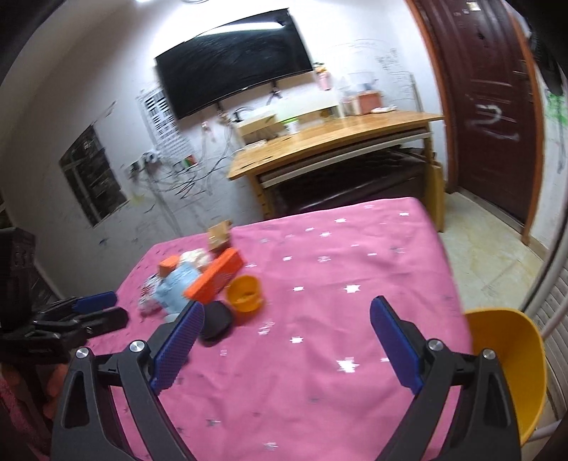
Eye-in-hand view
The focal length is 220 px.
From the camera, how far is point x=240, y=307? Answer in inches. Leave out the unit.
8.4
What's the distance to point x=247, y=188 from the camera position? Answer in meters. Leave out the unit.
1.533
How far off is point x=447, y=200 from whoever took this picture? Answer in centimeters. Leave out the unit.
137.2
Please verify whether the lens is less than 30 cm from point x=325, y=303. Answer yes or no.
yes
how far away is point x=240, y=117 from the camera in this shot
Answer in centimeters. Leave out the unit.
116.9
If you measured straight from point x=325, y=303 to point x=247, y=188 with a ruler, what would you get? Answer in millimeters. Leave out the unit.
1441
